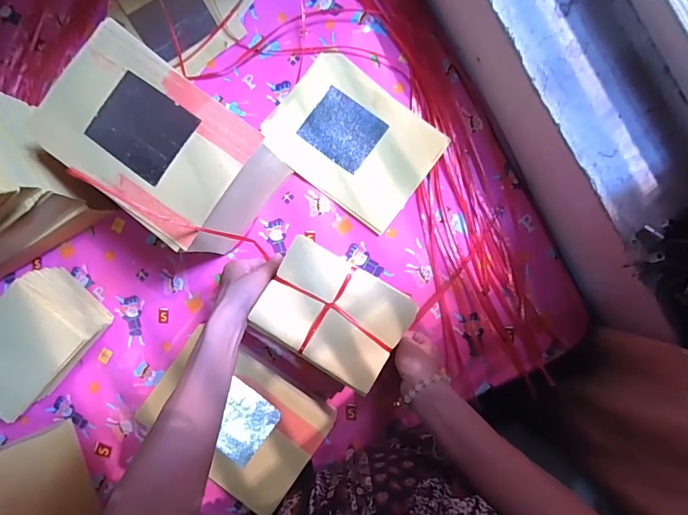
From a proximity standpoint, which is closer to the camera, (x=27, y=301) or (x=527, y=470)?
(x=527, y=470)

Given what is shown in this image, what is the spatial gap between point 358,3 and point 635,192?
0.45m

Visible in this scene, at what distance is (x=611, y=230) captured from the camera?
44.5 centimetres

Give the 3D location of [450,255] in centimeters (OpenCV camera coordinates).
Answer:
(15.1, -0.3, 57.1)

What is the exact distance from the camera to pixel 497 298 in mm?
568

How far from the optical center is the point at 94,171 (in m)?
0.45

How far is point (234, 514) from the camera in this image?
58.1 centimetres

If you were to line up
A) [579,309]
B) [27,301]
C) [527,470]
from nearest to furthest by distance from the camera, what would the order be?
[527,470] → [27,301] → [579,309]

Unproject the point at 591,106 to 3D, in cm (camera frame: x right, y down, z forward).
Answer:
(27.1, -16.6, 44.1)

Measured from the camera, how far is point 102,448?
0.60 metres

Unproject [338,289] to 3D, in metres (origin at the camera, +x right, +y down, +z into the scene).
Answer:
(-0.006, 0.037, 0.466)

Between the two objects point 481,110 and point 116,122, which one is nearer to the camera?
point 116,122

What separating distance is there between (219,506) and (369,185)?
514mm

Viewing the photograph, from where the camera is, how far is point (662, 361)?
40.9cm

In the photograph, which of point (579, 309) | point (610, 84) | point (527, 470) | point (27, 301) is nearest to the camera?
point (527, 470)

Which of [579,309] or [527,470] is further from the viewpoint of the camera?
[579,309]

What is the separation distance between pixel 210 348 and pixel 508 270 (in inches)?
15.78

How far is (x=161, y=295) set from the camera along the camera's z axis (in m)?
0.60

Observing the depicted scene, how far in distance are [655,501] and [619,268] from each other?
23.0 centimetres

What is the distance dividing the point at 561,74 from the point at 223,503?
0.71 metres

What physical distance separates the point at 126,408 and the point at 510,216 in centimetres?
62.9

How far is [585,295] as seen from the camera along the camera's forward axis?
55.9 centimetres

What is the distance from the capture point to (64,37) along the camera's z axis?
61.3 centimetres
